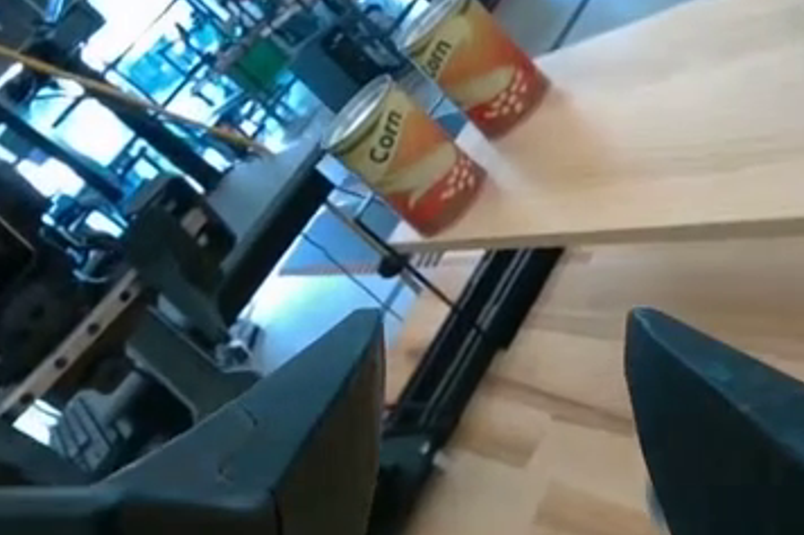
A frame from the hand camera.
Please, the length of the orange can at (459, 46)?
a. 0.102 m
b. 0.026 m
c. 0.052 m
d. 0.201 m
a. 0.102 m
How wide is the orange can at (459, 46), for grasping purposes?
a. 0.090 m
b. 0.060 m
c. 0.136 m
b. 0.060 m
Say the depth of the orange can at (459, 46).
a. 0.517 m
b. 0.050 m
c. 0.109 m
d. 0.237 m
a. 0.517 m
